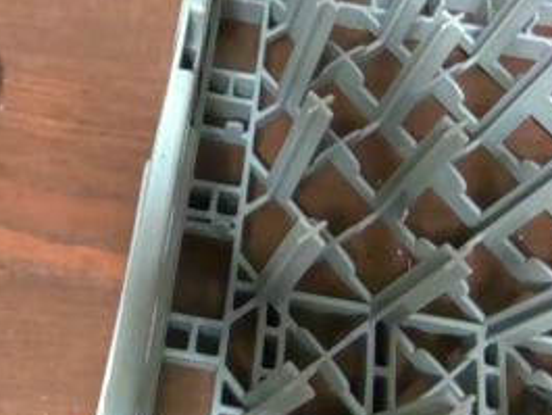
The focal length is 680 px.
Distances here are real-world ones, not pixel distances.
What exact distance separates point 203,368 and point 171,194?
0.097 m

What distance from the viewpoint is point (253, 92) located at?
0.353 meters

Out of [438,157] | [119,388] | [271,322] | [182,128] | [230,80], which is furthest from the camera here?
[230,80]

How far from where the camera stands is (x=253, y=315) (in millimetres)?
307

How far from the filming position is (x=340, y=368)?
30.5 centimetres

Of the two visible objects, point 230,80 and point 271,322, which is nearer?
point 271,322

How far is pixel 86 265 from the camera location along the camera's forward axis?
316 mm

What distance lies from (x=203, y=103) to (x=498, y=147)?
0.518 feet

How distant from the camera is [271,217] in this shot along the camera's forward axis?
13.12 inches

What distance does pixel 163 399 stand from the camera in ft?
0.950

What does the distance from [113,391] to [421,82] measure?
0.209 meters

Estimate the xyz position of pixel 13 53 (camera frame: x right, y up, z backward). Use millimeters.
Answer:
(-145, 86, -355)

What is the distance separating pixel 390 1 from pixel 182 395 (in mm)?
249

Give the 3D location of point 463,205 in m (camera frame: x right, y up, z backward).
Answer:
(0.090, 0.001, -0.352)

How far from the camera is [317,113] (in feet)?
0.867

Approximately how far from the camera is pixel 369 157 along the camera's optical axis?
1.190 feet

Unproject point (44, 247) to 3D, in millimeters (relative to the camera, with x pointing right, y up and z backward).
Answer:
(-112, -19, -315)

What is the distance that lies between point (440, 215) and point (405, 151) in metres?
0.037

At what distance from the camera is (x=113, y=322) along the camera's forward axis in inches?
12.15

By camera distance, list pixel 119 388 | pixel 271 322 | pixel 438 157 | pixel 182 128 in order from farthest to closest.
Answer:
pixel 271 322 > pixel 438 157 > pixel 182 128 > pixel 119 388

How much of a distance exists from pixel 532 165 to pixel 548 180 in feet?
0.233

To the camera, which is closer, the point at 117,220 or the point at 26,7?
the point at 117,220

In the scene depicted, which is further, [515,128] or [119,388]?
[515,128]
